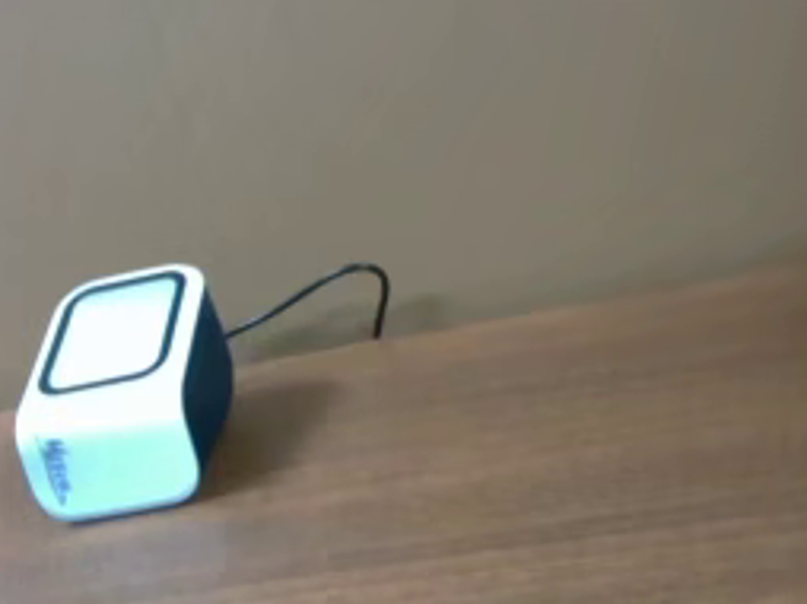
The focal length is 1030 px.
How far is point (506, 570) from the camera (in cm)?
41.6
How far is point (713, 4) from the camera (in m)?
0.576
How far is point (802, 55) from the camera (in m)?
0.586
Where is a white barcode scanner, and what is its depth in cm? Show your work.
Position in the image: (131, 379)
Opposite edges: (20, 412), (230, 374)
Apparent span = √((230 - 20)² + (412 - 374)²) = 213 px
Real span ≈ 10.7 cm
Depth = focal length · real span / apparent span = 1030 · 10.7 / 213 = 51.7 cm
